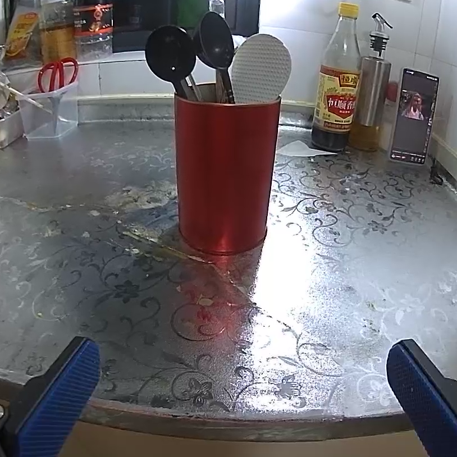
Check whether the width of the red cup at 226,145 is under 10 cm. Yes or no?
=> yes
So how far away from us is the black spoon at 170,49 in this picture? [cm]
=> 23.1
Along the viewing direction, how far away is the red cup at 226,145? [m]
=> 0.259
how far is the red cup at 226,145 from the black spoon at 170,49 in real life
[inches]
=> 3.5
